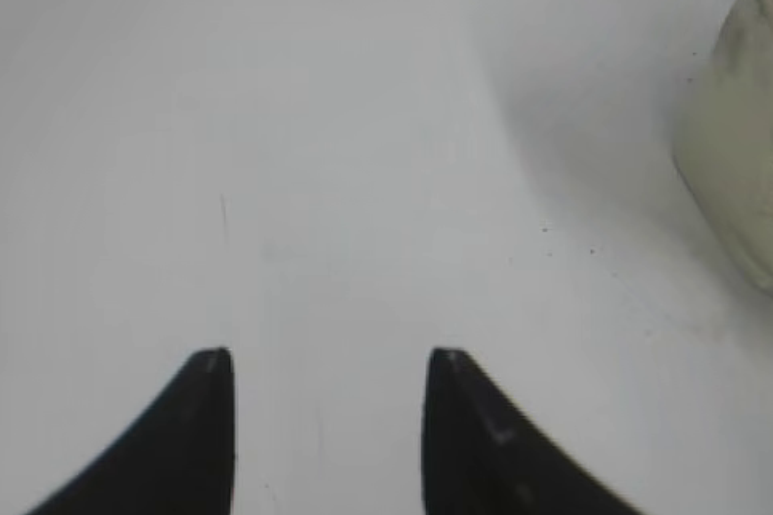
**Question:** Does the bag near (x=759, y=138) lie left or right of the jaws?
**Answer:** right

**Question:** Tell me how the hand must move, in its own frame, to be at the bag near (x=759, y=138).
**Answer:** 21.1 cm to the right / 3.6 cm down / 26.6 cm forward

